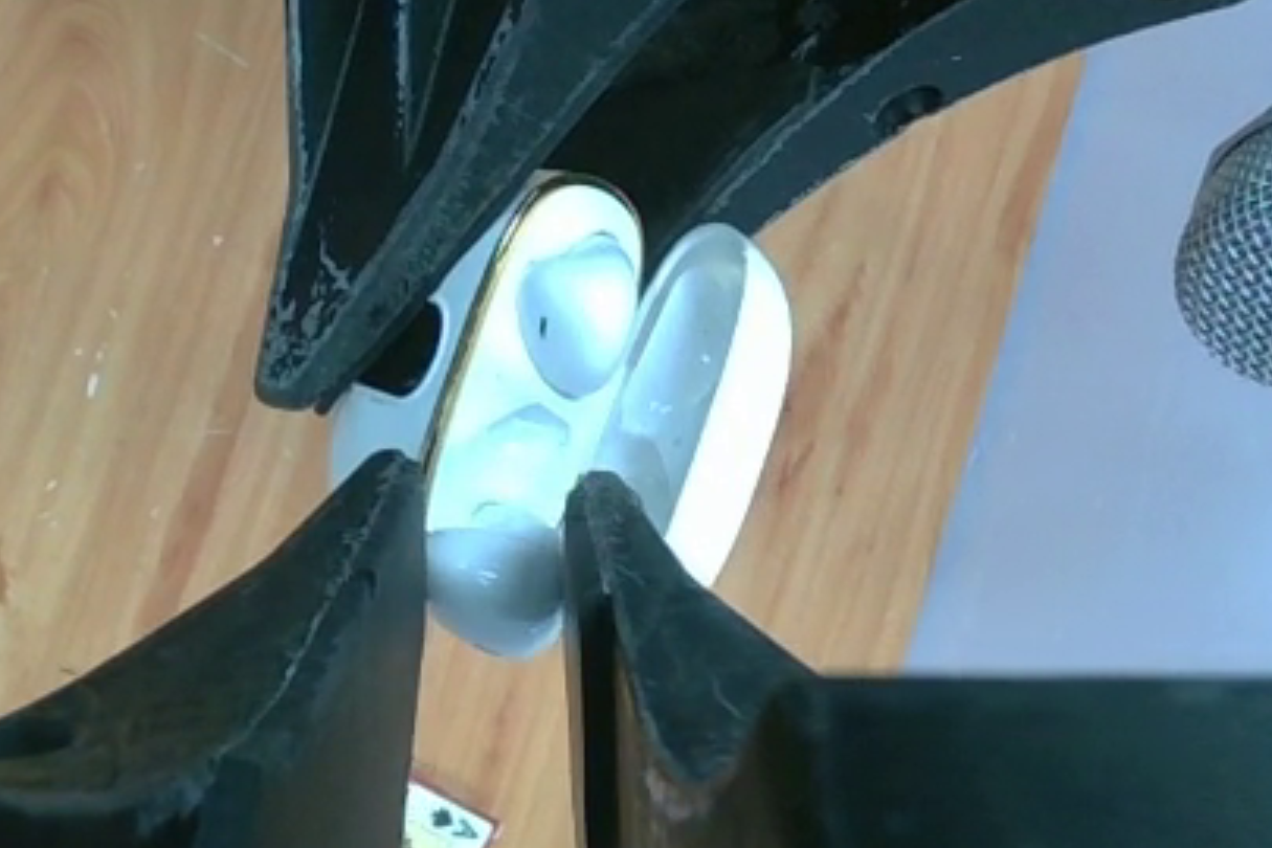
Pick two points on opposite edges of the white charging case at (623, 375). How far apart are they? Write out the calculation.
Actual span ≈ 5.8 cm
Edges: (430, 603), (741, 237)
Span in pixels = √((741 − 430)² + (603 − 237)²) = 480 px
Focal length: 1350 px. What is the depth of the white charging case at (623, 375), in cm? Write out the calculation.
Depth = focal length × actual span ÷ span in pixels = 1350 × 5.8 ÷ 480 = 16.3 cm
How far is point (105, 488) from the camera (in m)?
0.494
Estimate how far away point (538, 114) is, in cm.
15.1
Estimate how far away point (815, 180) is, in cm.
17.2
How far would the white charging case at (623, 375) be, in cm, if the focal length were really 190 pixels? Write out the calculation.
Depth = focal length × actual span ÷ span in pixels = 190 × 5.8 ÷ 480 = 2.3 cm
